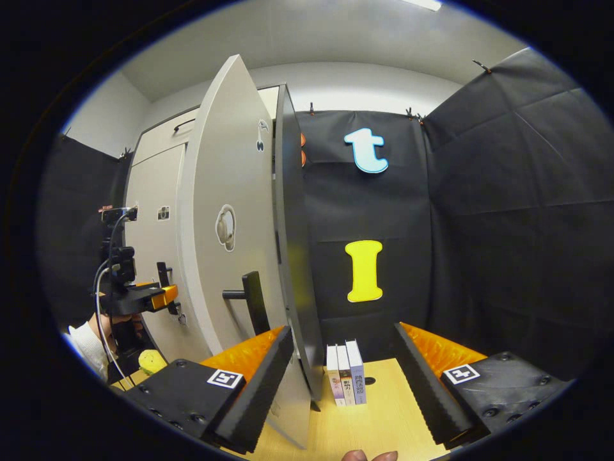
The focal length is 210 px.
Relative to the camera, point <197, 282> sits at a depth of 14.6 centimetres.
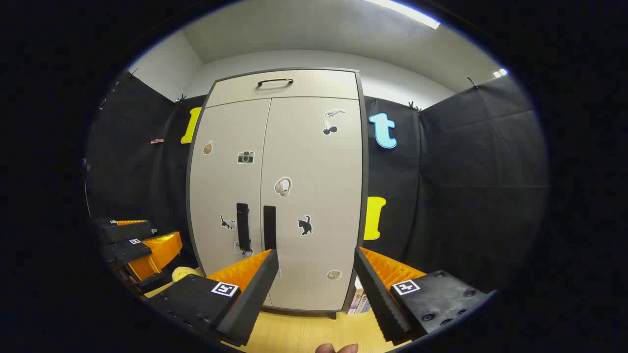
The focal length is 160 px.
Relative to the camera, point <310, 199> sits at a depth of 37.6 centimetres.
